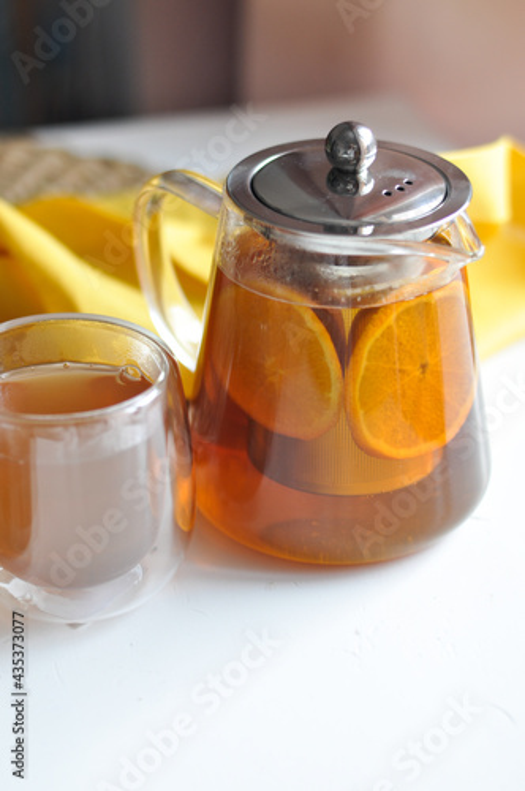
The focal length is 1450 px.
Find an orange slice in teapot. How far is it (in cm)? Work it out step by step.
Location: (411, 374)
Endpoints: (383, 456), (451, 282)
Apparent size = √((451 - 383)² + (456 - 282)²) = 187 px
Real size ≈ 6.5 cm
Distance = focal length × real size / apparent size = 1450 × 6.5 / 187 = 50.4 cm
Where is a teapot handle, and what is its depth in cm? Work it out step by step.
Location: (160, 263)
Endpoints: (169, 171), (185, 377)
Apparent size = √((185 - 169)² + (377 - 171)²) = 207 px
Real size ≈ 8.4 cm
Distance = focal length × real size / apparent size = 1450 × 8.4 / 207 = 58.8 cm
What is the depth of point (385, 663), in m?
0.504
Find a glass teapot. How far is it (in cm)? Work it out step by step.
Location: (329, 347)
Endpoints: (304, 141), (355, 562)
Apparent size = √((355 - 304)² + (562 - 141)²) = 424 px
Real size ≈ 14.8 cm
Distance = focal length × real size / apparent size = 1450 × 14.8 / 424 = 50.6 cm
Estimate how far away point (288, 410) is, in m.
0.501
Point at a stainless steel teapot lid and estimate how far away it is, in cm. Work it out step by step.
Location: (350, 185)
Endpoints: (226, 182), (470, 192)
Apparent size = √((470 - 226)² + (192 - 182)²) = 244 px
Real size ≈ 8.3 cm
Distance = focal length × real size / apparent size = 1450 × 8.3 / 244 = 49.3 cm
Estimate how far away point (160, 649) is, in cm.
50.8
